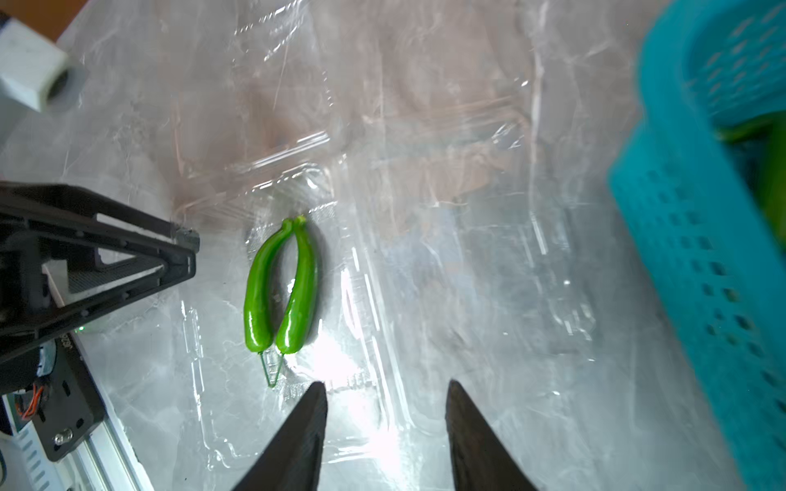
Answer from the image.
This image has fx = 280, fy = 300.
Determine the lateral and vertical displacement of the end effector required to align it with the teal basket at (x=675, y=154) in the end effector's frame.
Right by 10.0 centimetres / up by 7.0 centimetres

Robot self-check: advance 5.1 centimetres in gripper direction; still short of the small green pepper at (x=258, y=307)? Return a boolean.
True

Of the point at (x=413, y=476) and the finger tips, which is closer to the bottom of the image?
The point at (x=413, y=476)

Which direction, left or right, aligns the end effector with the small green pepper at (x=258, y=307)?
Left

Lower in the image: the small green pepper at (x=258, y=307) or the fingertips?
The fingertips

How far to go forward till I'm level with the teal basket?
3.6 centimetres

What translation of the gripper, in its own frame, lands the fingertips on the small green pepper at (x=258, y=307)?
Left by 10.3 centimetres / down by 5.5 centimetres / forward by 11.1 centimetres

